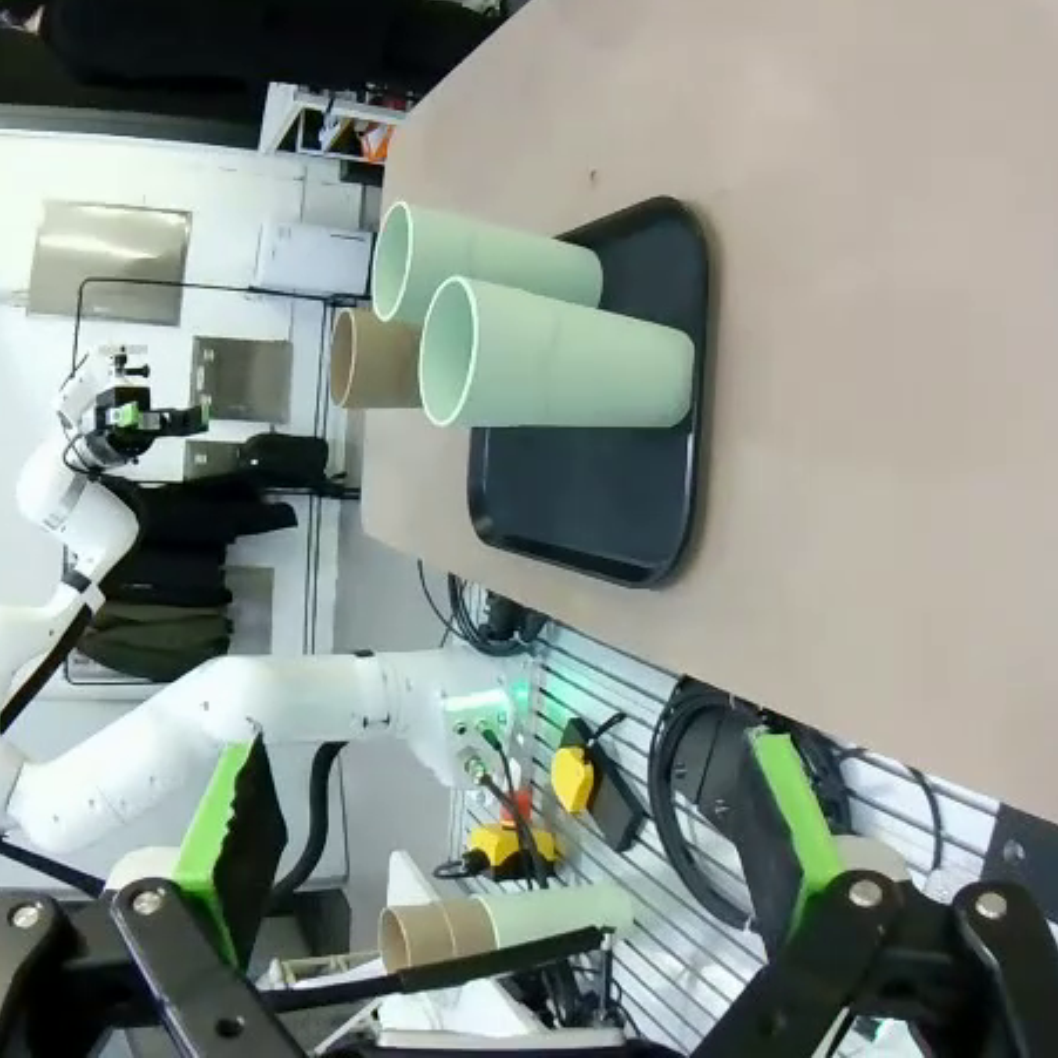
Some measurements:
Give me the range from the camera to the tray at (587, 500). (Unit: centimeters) About 64.0 cm
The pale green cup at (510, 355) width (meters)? About 0.074 m
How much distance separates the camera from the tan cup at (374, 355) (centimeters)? About 68.1 cm
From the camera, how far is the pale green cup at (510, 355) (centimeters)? About 45.3 cm
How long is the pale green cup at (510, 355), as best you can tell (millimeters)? About 170 mm
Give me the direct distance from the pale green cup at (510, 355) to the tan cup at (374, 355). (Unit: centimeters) About 25.5 cm
